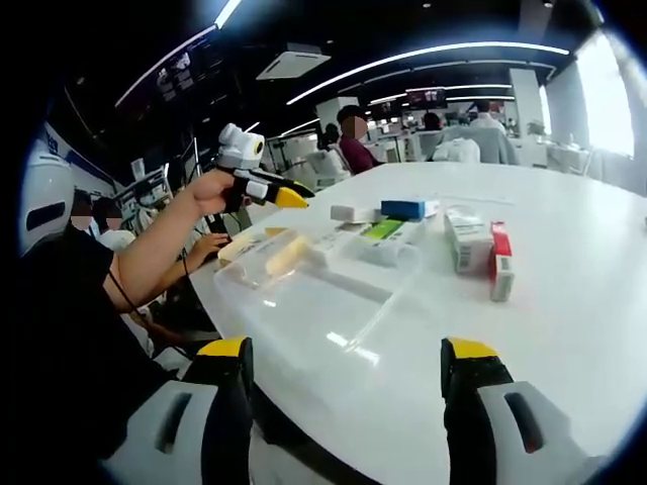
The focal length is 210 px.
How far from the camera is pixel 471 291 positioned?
23.3 centimetres

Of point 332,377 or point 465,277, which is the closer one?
point 332,377

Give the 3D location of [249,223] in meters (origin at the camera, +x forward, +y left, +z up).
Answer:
(2.057, 1.009, 0.234)

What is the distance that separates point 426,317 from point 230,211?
36.1 cm

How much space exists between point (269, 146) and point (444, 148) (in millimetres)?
4751

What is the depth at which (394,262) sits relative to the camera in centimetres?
31.8

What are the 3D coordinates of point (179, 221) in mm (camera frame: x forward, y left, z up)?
(276, 279, 41)

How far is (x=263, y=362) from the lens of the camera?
0.681 ft

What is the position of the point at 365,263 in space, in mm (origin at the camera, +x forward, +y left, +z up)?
(346, -31, -27)

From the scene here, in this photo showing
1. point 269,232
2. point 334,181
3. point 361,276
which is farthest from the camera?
point 334,181

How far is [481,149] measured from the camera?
103.5 cm

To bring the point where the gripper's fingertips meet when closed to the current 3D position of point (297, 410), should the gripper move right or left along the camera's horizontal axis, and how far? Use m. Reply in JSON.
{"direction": "left", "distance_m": 0.056}

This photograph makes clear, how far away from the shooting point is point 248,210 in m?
1.976

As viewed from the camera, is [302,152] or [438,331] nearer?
[438,331]

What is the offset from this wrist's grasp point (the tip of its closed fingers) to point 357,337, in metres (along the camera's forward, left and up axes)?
(0.092, -0.001, -0.045)

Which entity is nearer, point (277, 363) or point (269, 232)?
point (277, 363)

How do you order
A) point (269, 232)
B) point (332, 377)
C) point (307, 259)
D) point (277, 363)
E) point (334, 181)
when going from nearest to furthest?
1. point (332, 377)
2. point (277, 363)
3. point (307, 259)
4. point (269, 232)
5. point (334, 181)

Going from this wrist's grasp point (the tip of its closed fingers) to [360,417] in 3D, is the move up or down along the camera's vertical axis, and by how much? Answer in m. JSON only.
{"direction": "down", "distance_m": 0.089}

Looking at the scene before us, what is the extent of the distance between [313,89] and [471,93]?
3.964 metres

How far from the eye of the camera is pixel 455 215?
310 mm

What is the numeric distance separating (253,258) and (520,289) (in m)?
0.471

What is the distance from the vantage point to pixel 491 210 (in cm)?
40.6

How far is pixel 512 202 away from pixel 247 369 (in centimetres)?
60.3

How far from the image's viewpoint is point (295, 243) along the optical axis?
1.307 feet

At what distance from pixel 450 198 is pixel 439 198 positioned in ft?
0.103

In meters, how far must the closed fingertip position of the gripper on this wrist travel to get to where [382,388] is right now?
0.082

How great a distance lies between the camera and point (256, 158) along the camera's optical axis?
1.083 ft
